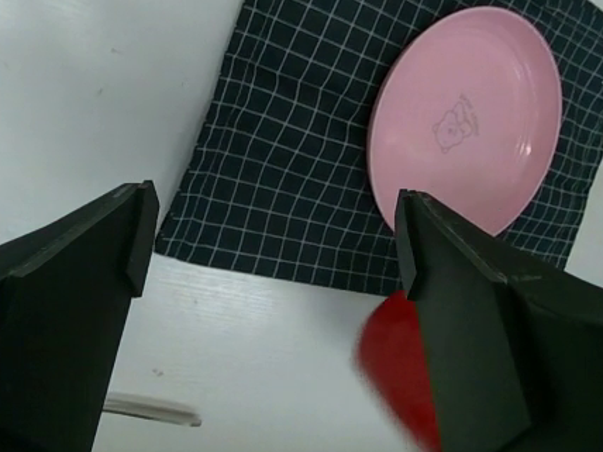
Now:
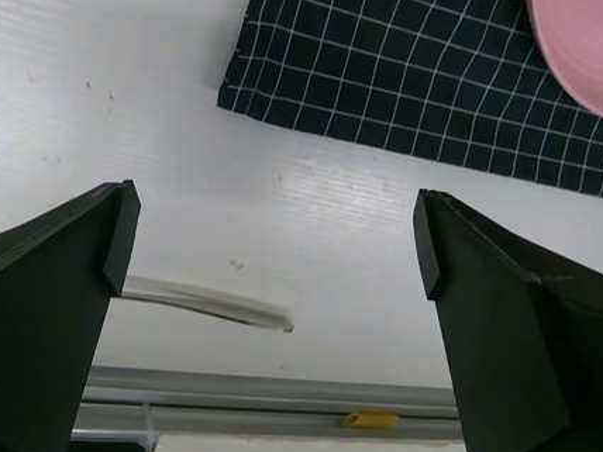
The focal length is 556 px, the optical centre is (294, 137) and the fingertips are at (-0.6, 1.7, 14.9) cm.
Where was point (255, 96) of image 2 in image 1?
[182, 245]
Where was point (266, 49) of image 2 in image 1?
[192, 212]
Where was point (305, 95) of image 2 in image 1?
[218, 242]
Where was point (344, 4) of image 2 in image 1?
[247, 178]
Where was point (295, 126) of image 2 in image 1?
[210, 264]
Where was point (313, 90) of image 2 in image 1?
[224, 238]
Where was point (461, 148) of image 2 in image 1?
[328, 274]
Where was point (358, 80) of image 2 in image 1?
[255, 230]
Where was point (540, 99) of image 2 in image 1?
[381, 236]
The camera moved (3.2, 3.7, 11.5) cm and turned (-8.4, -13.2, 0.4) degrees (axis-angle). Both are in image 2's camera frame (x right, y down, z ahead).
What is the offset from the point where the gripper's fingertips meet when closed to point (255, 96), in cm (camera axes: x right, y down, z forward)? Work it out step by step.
Match in image 1: (182, 245)
Lens distortion: small
With the camera's turn undone = (182, 245) rotated by (8.4, 13.2, -0.4) degrees = (313, 161)
Parallax in y = 161 - 96 = 65 px
Pixels from centre = 161 - 137 = 24 px
Depth = (focal length * move down - pixels from centre * move ahead) / parallax = (556 * 3.7 - 24 * 11.5) / 65 = (2057.2 - 276) / 65 = 1781.2 / 65 = 27.4 cm
Right of the camera = (x - centre x) * depth / focal length = (255 - 294) * 27.4 / 556 = -1.9 cm
Down from the camera = (y - centre y) * depth / focal length = (96 - 137) * 27.4 / 556 = -2.0 cm
From the fingertips = (right, down, depth) - fingertips = (-1.9, -2.0, 27.4) - (-0.6, 1.7, 14.9) = (-1.3, -3.7, 12.5) cm
If I closed now, would that point be between the fingertips? no
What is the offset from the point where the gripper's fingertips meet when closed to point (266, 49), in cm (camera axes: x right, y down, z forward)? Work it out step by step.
Match in image 1: (192, 212)
Lens distortion: small
With the camera's turn undone = (192, 212) rotated by (8.4, 13.2, -0.4) degrees = (322, 129)
Parallax in y = 129 - 49 = 80 px
Pixels from centre = 129 - 137 = -8 px
Depth = (focal length * move down - pixels from centre * move ahead) / parallax = (556 * 3.7 - (-8) * 11.5) / 80 = (2057.2 - (-92)) / 80 = 2149.2 / 80 = 26.9 cm
Right of the camera = (x - centre x) * depth / focal length = (266 - 294) * 26.9 / 556 = -1.4 cm
Down from the camera = (y - centre y) * depth / focal length = (49 - 137) * 26.9 / 556 = -4.3 cm
From the fingertips = (right, down, depth) - fingertips = (-1.4, -4.3, 26.9) - (-0.6, 1.7, 14.9) = (-0.8, -6.0, 12.0) cm
If I closed now, would that point be between the fingertips? no
